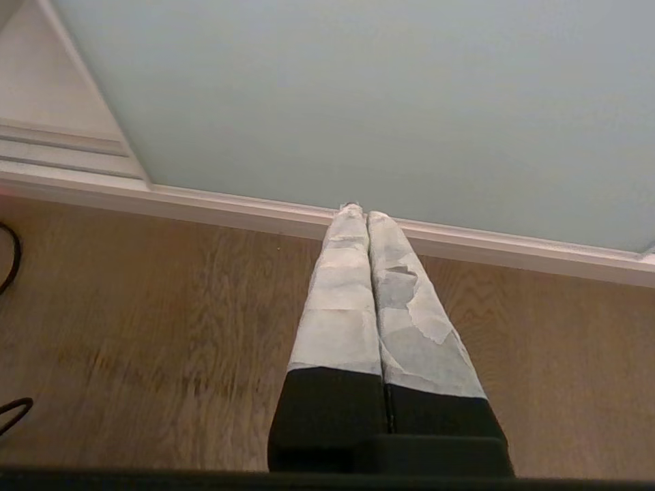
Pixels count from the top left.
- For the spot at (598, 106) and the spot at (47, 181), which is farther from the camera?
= spot at (47, 181)
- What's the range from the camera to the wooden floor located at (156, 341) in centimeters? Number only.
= 67.9
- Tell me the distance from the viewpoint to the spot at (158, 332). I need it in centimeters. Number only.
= 68.4
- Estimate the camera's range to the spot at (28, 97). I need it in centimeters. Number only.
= 76.0
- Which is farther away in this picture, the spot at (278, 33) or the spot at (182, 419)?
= spot at (182, 419)
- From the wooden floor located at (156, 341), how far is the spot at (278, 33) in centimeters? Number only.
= 48.6
